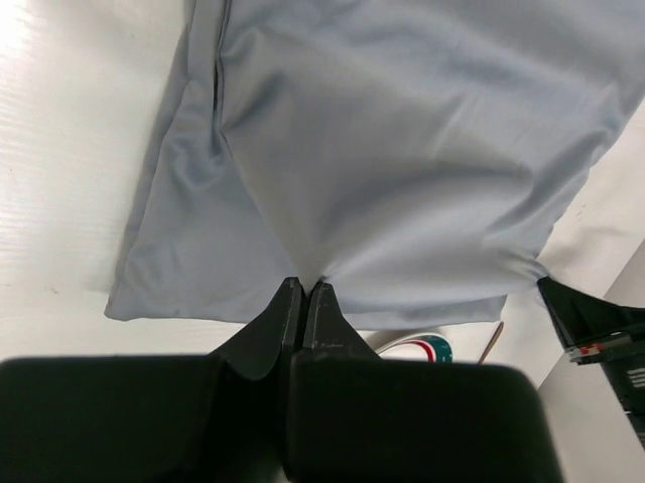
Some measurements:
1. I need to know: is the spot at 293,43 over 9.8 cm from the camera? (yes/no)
yes
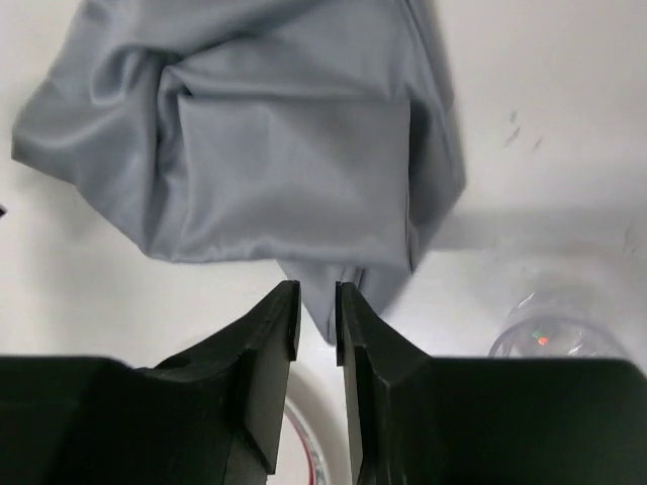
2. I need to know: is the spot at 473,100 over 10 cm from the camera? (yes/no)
yes
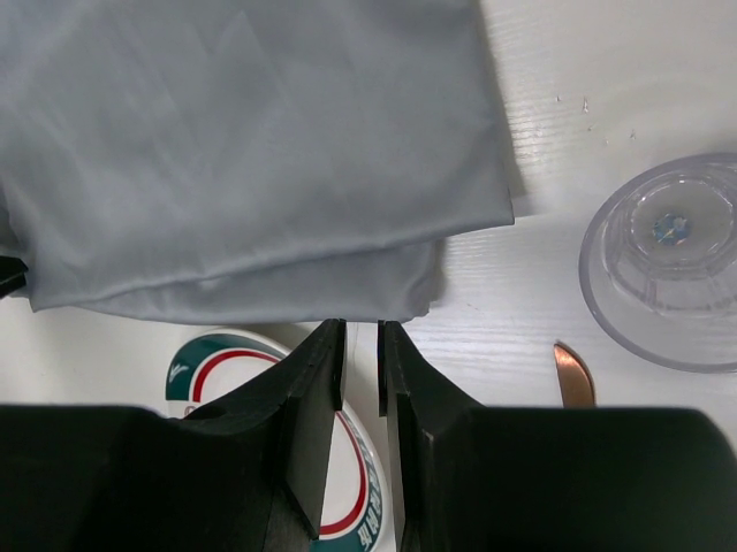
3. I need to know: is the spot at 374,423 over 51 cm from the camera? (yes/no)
no
